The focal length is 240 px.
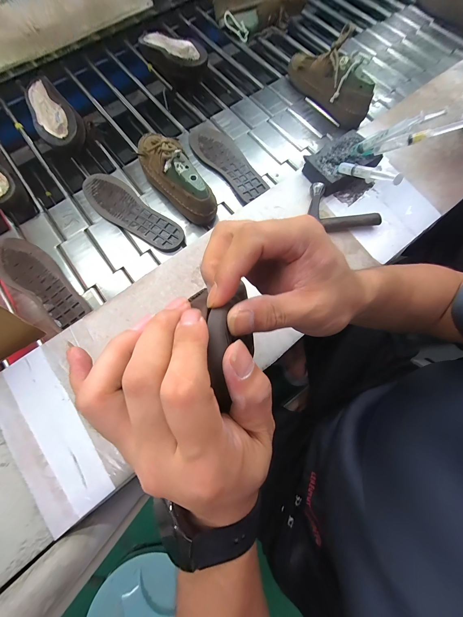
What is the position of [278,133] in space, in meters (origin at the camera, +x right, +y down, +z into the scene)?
(0.115, -0.434, 0.592)

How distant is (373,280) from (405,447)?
0.174 metres

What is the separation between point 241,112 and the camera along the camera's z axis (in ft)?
1.978

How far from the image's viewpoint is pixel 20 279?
1.527 feet

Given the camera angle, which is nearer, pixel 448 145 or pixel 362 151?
pixel 362 151

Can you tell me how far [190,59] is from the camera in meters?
0.557

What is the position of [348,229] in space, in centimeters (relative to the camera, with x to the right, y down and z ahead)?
(21.2, -14.4, 43.2)

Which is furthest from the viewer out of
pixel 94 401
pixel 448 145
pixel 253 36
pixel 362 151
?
pixel 253 36

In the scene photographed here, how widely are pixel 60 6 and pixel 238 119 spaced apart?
0.617m

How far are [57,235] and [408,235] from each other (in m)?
0.701

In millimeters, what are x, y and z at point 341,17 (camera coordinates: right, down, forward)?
(373, -986, 806)

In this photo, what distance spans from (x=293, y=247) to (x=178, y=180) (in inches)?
15.44

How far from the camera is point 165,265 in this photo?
0.421m

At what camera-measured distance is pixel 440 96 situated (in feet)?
1.887

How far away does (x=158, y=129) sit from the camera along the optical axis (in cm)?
88.3

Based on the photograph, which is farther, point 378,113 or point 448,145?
point 378,113

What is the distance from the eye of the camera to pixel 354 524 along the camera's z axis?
8.95 inches

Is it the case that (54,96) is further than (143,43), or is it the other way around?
(143,43)

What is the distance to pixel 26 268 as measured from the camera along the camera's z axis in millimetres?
473

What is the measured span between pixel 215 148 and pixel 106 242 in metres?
0.331

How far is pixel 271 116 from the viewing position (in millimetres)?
605

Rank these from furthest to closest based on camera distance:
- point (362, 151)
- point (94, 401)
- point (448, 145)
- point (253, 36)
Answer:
point (253, 36), point (448, 145), point (362, 151), point (94, 401)

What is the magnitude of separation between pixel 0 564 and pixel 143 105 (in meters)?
1.209
